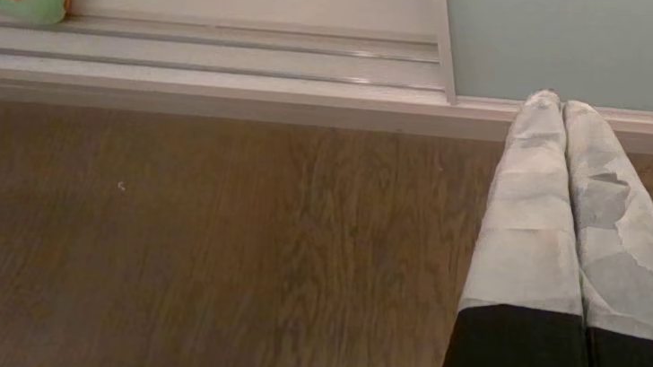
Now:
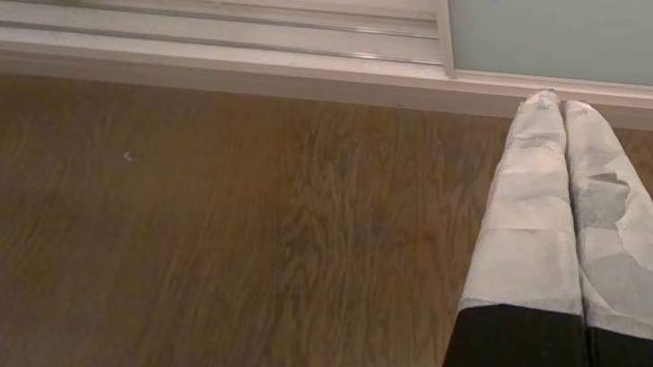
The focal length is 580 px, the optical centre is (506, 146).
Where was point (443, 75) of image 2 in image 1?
[444, 101]
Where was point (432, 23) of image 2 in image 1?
[432, 46]
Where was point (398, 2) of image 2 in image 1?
[397, 25]
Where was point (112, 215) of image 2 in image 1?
[106, 247]
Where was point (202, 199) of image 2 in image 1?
[198, 229]
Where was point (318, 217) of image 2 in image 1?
[317, 247]
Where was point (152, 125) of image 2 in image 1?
[146, 152]
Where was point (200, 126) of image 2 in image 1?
[196, 154]
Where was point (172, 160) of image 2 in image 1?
[167, 188]
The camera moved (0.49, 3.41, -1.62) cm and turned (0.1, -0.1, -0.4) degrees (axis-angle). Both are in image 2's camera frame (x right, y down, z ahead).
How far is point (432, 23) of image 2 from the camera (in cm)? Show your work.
Same point in image 1: (432, 46)
Lens distortion: small
Without the rotation = (432, 46) rotated by (-0.1, 0.1, 0.4) degrees = (434, 47)
Parallax in y = 47 - 23 = 24 px
Pixels from centre = 47 - 146 = -99 px
Depth = (focal length · move down - pixels from centre · move ahead) / parallax = (580 · 3.41 - (-99) · (-1.62)) / 24 = (1977.8 - 160.38) / 24 = 1817.42 / 24 = 75.7 cm
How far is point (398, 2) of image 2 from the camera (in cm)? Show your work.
Same point in image 1: (397, 25)
Lens distortion: small
Without the rotation = (397, 25) rotated by (-0.1, 0.1, 0.4) degrees = (399, 25)
Parallax in y = 25 - 2 = 23 px
Pixels from centre = 25 - 146 = -121 px
Depth = (focal length · move down - pixels from centre · move ahead) / parallax = (580 · 3.41 - (-121) · (-1.62)) / 23 = (1977.8 - 196.02) / 23 = 1781.78 / 23 = 77.5 cm
